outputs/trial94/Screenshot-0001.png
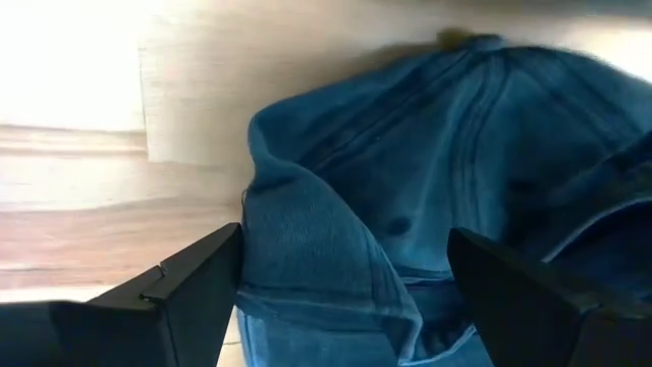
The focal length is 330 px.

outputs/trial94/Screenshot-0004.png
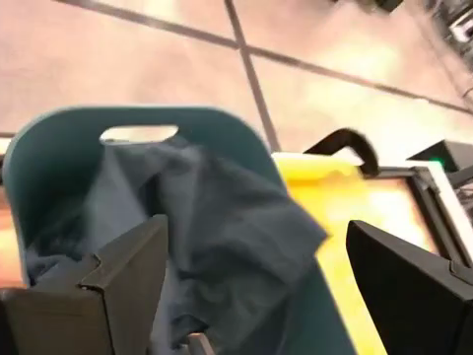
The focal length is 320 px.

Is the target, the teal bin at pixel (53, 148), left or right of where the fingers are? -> left
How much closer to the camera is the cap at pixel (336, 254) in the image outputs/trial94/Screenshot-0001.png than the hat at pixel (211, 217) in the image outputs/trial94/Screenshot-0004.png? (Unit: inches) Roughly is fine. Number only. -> 5
